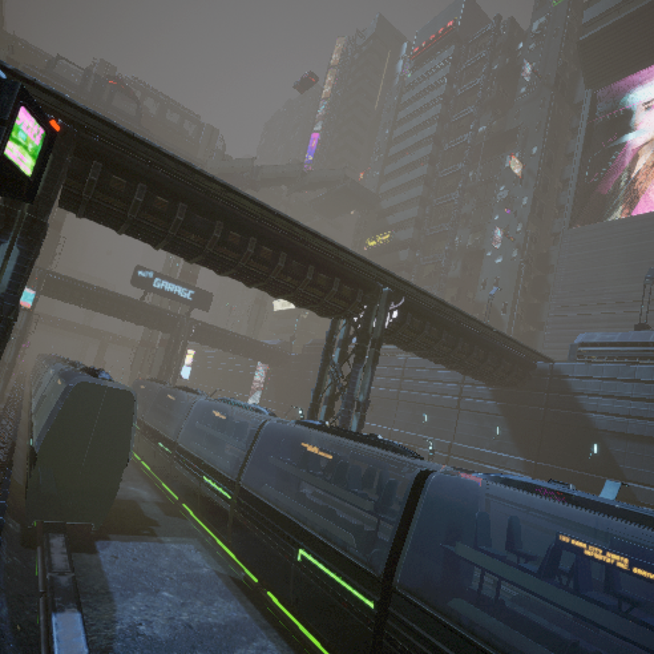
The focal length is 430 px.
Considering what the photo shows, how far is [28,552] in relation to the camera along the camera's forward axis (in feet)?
42.3

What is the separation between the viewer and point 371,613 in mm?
9276

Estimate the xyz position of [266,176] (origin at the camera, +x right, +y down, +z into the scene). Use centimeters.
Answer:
(-777, -1900, 5545)

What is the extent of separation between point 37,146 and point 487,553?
11.2m

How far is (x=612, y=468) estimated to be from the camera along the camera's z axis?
21826 mm

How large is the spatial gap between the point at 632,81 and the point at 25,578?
7721cm

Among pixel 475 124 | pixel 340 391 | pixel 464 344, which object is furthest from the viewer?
pixel 475 124

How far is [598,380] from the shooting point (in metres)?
23.7

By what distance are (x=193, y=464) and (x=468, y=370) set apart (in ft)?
52.2

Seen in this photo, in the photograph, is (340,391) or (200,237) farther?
(340,391)

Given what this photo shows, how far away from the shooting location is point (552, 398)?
25.2 m

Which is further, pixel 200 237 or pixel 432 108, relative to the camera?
pixel 432 108

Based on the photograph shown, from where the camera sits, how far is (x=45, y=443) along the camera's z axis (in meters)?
13.3

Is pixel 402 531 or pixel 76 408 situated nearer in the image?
pixel 402 531

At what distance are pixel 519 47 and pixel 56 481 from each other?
2602 inches

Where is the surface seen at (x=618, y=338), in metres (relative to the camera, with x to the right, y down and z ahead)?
(16.24, 0.71, 24.22)

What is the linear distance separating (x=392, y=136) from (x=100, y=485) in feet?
213

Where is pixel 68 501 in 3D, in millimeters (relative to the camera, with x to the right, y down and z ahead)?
(-8619, 5835, 13531)

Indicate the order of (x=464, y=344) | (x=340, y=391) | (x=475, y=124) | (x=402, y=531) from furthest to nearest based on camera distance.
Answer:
(x=475, y=124) > (x=464, y=344) > (x=340, y=391) > (x=402, y=531)

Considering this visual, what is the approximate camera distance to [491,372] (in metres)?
25.0

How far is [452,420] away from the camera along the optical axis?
3031cm

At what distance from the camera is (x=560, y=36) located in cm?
5101

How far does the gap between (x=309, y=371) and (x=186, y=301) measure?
14874 mm
